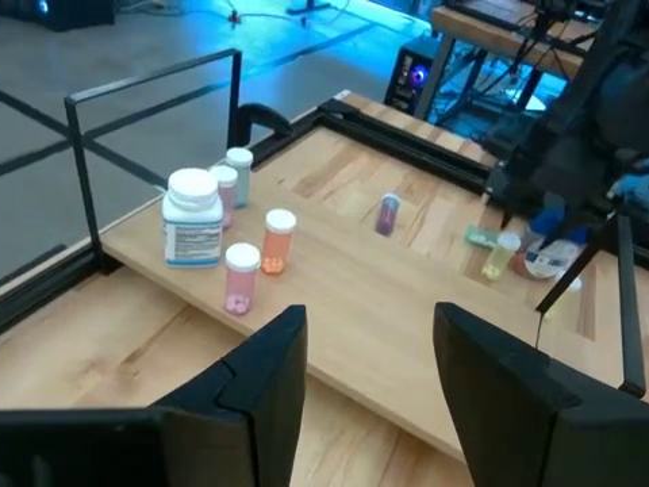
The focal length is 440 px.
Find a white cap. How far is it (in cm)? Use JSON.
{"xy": [242, 254], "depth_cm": 33.8}
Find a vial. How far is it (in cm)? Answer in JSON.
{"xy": [279, 217], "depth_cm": 38.3}
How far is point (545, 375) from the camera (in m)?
0.067
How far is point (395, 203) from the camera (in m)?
0.597
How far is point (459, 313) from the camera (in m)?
0.098
